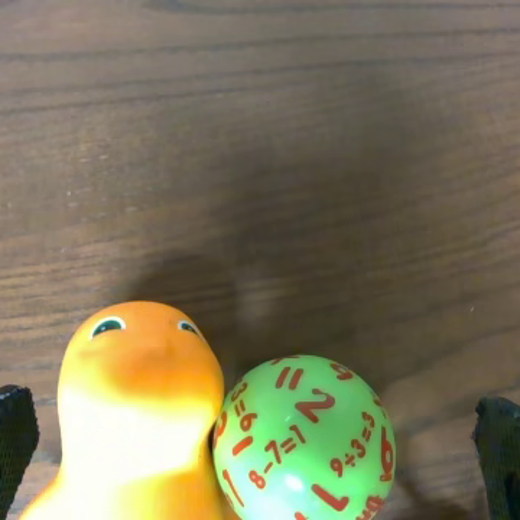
**Question:** If a visual-servo error is the yellow duck's pixel position minus the green ball's, does the x part of that error point right or left?
**Answer:** left

**Question:** If I stand where the camera is, which way do I move my hand to go from the green ball to the yellow duck, right or left?
**Answer:** left

